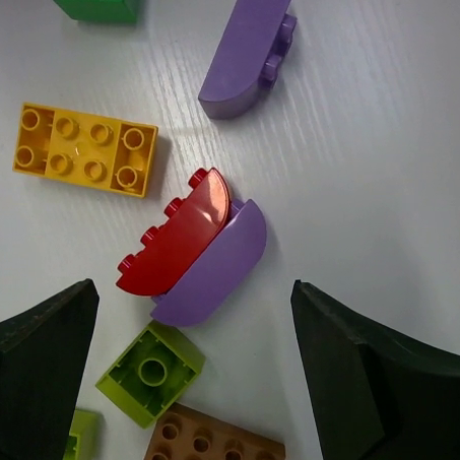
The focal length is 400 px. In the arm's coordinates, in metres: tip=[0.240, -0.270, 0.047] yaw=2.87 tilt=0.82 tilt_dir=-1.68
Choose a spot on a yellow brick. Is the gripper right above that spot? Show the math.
Yellow brick: at (86, 149)
Where the gripper would land: (199, 288)
Offset right in the picture ~ -0.052 m
Offset up in the picture ~ 0.059 m
Picture right, in the arm's axes = (cos(yaw), sin(yaw)) = (cos(2.87), sin(2.87)) = (-0.963, 0.268)
Picture up, in the arm's axes = (-sin(yaw), cos(yaw)) = (-0.268, -0.963)
Move = offset right * picture right + offset up * picture up = -0.052 * (-0.963, 0.268) + 0.059 * (-0.268, -0.963) = (0.034, -0.071) m
Goal = tip + move = (0.240, -0.270) + (0.034, -0.071) = (0.274, -0.341) m
Length of the move = sqrt(0.034**2 + (-0.071)**2) = 0.079 m
Lined up (within 0.02 m)? 0.079 >= 0.02, so no
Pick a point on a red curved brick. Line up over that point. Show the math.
Red curved brick: at (178, 234)
Where the gripper would land: (199, 288)
Offset right in the picture ~ -0.008 m
Offset up in the picture ~ 0.022 m
Picture right, in the arm's axes = (cos(yaw), sin(yaw)) = (cos(2.87), sin(2.87)) = (-0.963, 0.268)
Picture up, in the arm's axes = (-sin(yaw), cos(yaw)) = (-0.268, -0.963)
Move = offset right * picture right + offset up * picture up = -0.008 * (-0.963, 0.268) + 0.022 * (-0.268, -0.963) = (0.002, -0.023) m
Goal = tip + move = (0.240, -0.270) + (0.002, -0.023) = (0.242, -0.293) m
Length of the move = sqrt(0.002**2 + (-0.023)**2) = 0.023 m
Already lined up (within 0.02 m)? 0.023 >= 0.02, so no
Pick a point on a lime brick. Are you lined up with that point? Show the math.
Lime brick: at (151, 373)
Where the gripper would land: (199, 288)
Offset right in the picture ~ -0.026 m
Offset up in the picture ~ -0.042 m
Picture right, in the arm's axes = (cos(yaw), sin(yaw)) = (cos(2.87), sin(2.87)) = (-0.963, 0.268)
Picture up, in the arm's axes = (-sin(yaw), cos(yaw)) = (-0.268, -0.963)
Move = offset right * picture right + offset up * picture up = -0.026 * (-0.963, 0.268) + (-0.042) * (-0.268, -0.963) = (0.036, 0.033) m
Goal = tip + move = (0.240, -0.270) + (0.036, 0.033) = (0.276, -0.237) m
Length of the move = sqrt(0.036**2 + 0.033**2) = 0.049 m
Lined up (within 0.02 m)? 0.049 >= 0.02, so no
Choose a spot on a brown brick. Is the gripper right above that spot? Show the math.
Brown brick: at (214, 455)
Where the gripper would land: (199, 288)
Offset right in the picture ~ 0.001 m
Offset up in the picture ~ -0.085 m
Picture right, in the arm's axes = (cos(yaw), sin(yaw)) = (cos(2.87), sin(2.87)) = (-0.963, 0.268)
Picture up, in the arm's axes = (-sin(yaw), cos(yaw)) = (-0.268, -0.963)
Move = offset right * picture right + offset up * picture up = 0.001 * (-0.963, 0.268) + (-0.085) * (-0.268, -0.963) = (0.022, 0.082) m
Goal = tip + move = (0.240, -0.270) + (0.022, 0.082) = (0.262, -0.188) m
Length of the move = sqrt(0.022**2 + 0.082**2) = 0.085 m
Lined up (within 0.02 m)? 0.085 >= 0.02, so no
